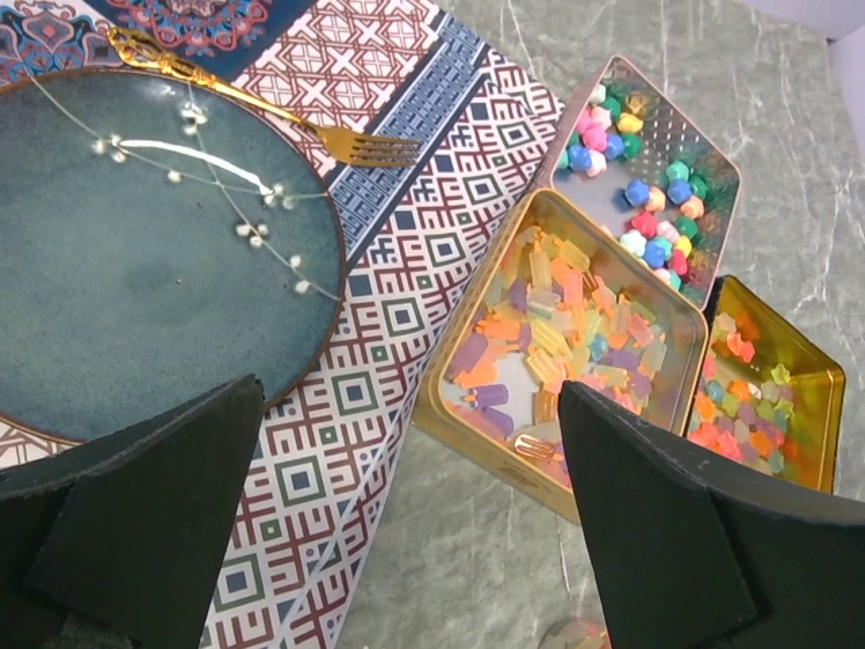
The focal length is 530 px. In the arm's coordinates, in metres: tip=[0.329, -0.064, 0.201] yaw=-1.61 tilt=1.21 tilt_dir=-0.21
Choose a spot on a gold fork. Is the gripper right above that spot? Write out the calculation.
Gold fork: pixel (358, 149)
Spot straight below the gripper: (290, 439)
Offset right in the picture ≈ 0.027 m
Offset up in the picture ≈ 0.202 m
Picture right, in the arm's axes = (cos(yaw), sin(yaw)) = (cos(-1.61), sin(-1.61)) = (-0.039, -0.999)
Picture up, in the arm's axes = (-sin(yaw), cos(yaw)) = (0.999, -0.039)
Move = offset right × picture right + offset up × picture up = 0.027 × (-0.039, -0.999) + 0.202 × (0.999, -0.039) = (0.201, -0.035) m
Goal = tip + move = (0.329, -0.064) + (0.201, -0.035) = (0.530, -0.099) m
Distance to move = √(0.201² + (-0.035)²) = 0.204 m
Lined up (within 0.02 m)? 0.204 ≥ 0.02, so no
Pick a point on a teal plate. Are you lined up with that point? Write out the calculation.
Teal plate: pixel (137, 298)
Spot straight below the gripper: (290, 439)
Offset right in the picture ≈ -0.092 m
Offset up in the picture ≈ 0.070 m
Picture right, in the arm's axes = (cos(yaw), sin(yaw)) = (cos(-1.61), sin(-1.61)) = (-0.039, -0.999)
Picture up, in the arm's axes = (-sin(yaw), cos(yaw)) = (0.999, -0.039)
Move = offset right × picture right + offset up × picture up = -0.092 × (-0.039, -0.999) + 0.070 × (0.999, -0.039) = (0.074, 0.089) m
Goal = tip + move = (0.329, -0.064) + (0.074, 0.089) = (0.403, 0.025) m
Distance to move = √(0.074² + 0.089²) = 0.116 m
Lined up (within 0.02 m)? 0.116 ≥ 0.02, so no
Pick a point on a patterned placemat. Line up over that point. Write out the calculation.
Patterned placemat: pixel (376, 66)
Spot straight below the gripper: (290, 439)
Offset right in the picture ≈ 0.036 m
Offset up in the picture ≈ 0.277 m
Picture right, in the arm's axes = (cos(yaw), sin(yaw)) = (cos(-1.61), sin(-1.61)) = (-0.039, -0.999)
Picture up, in the arm's axes = (-sin(yaw), cos(yaw)) = (0.999, -0.039)
Move = offset right × picture right + offset up × picture up = 0.036 × (-0.039, -0.999) + 0.277 × (0.999, -0.039) = (0.275, -0.047) m
Goal = tip + move = (0.329, -0.064) + (0.275, -0.047) = (0.604, -0.111) m
Distance to move = √(0.275² + (-0.047)²) = 0.279 m
Lined up before moving (within 0.02 m)? 0.279 ≥ 0.02, so no
